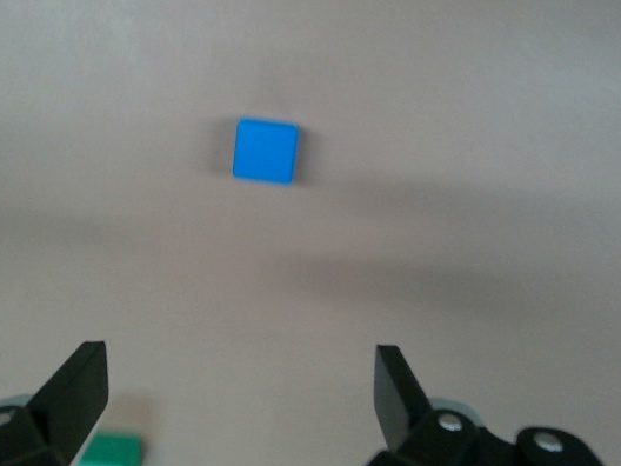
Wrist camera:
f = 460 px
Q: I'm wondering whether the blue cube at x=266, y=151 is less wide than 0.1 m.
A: Yep
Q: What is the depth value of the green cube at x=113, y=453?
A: About 0.472 m
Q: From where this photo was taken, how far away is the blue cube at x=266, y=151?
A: About 0.369 m
